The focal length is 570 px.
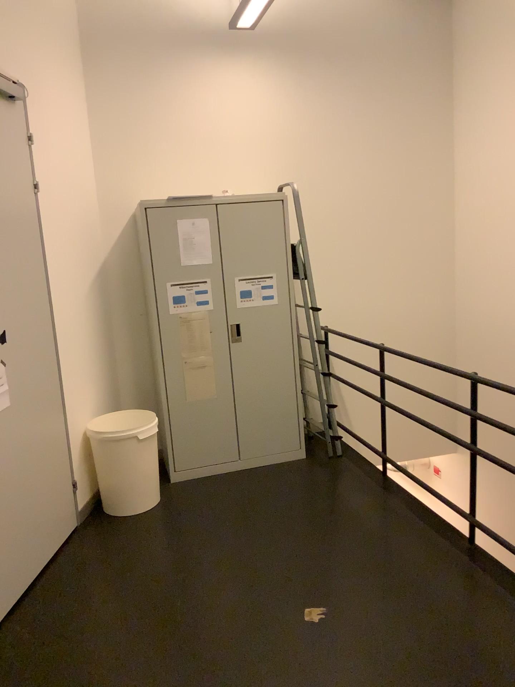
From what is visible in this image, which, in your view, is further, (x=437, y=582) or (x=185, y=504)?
(x=185, y=504)

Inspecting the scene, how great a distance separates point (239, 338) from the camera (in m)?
3.95

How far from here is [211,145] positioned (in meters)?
4.22

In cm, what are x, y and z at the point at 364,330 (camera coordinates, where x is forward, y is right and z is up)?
(479, 91, 5)

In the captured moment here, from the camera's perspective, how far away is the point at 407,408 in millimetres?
3500

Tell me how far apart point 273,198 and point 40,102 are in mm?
1534

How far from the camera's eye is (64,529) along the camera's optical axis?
319 cm

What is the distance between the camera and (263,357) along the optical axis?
400 centimetres

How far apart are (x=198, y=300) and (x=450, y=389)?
5.59 feet

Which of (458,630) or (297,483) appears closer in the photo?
(458,630)

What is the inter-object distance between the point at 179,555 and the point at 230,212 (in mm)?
2154

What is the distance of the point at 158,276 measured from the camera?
3.74 m

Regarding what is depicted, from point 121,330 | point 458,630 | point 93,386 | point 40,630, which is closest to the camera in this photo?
point 458,630

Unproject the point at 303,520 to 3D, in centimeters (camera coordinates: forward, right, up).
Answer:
(325, 27, -105)

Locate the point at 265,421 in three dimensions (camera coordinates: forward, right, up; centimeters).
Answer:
(408, 7, -61)

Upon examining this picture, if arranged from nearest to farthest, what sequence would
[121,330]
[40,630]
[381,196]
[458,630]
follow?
[458,630], [40,630], [121,330], [381,196]

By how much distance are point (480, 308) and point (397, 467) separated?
1710 millimetres

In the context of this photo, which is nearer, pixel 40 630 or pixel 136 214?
pixel 40 630

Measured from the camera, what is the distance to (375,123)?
14.9 ft

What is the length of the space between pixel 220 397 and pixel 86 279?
1.20m

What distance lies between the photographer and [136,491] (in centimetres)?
352

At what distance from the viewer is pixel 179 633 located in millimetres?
2375

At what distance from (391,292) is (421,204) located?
768 mm
